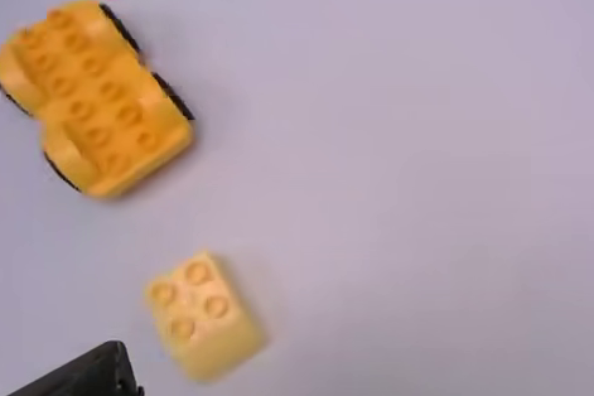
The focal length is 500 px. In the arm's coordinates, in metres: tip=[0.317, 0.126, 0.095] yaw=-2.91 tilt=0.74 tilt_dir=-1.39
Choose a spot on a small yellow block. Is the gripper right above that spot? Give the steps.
Small yellow block: pixel (211, 334)
Where the gripper would land: (363, 348)
Error right in the image: about -0.062 m
Error up in the image: about 0.006 m
Image right, in the arm's axes = (cos(yaw), sin(yaw)) = (cos(-2.91), sin(-2.91)) = (-0.973, -0.230)
Image up, in the arm's axes = (-sin(yaw), cos(yaw)) = (0.230, -0.973)
Move = error right * image right + error up * image up = -0.062 * (-0.973, -0.230) + 0.006 * (0.230, -0.973) = (0.062, 0.008) m
New position = tip + move = (0.317, 0.126) + (0.062, 0.008) = (0.379, 0.134) m
Length of the move = sqrt(0.062^2 + 0.008^2) = 0.063 m
Lined up (within 0.02 m)? 0.063 >= 0.02, so no
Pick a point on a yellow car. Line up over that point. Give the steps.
Yellow car: pixel (115, 122)
Where the gripper would land: (363, 348)
Error right in the image: about -0.112 m
Error up in the image: about 0.098 m
Image right, in the arm's axes = (cos(yaw), sin(yaw)) = (cos(-2.91), sin(-2.91)) = (-0.973, -0.230)
Image up, in the arm's axes = (-sin(yaw), cos(yaw)) = (0.230, -0.973)
Move = error right * image right + error up * image up = -0.112 * (-0.973, -0.230) + 0.098 * (0.230, -0.973) = (0.132, -0.070) m
New position = tip + move = (0.317, 0.126) + (0.132, -0.070) = (0.449, 0.056) m
Length of the move = sqrt(0.132^2 + (-0.070)^2) = 0.149 m
Already lined up (within 0.02 m)? 0.149 >= 0.02, so no
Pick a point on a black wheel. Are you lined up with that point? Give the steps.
Black wheel: pixel (107, 10)
Where the gripper would land: (363, 348)
Error right in the image: about -0.124 m
Error up in the image: about 0.158 m
Image right, in the arm's axes = (cos(yaw), sin(yaw)) = (cos(-2.91), sin(-2.91)) = (-0.973, -0.230)
Image up, in the arm's axes = (-sin(yaw), cos(yaw)) = (0.230, -0.973)
Move = error right * image right + error up * image up = -0.124 * (-0.973, -0.230) + 0.158 * (0.230, -0.973) = (0.157, -0.125) m
New position = tip + move = (0.317, 0.126) + (0.157, -0.125) = (0.474, 0.001) m
Length of the move = sqrt(0.157^2 + (-0.125)^2) = 0.201 m
Lined up (within 0.02 m)? 0.201 >= 0.02, so no
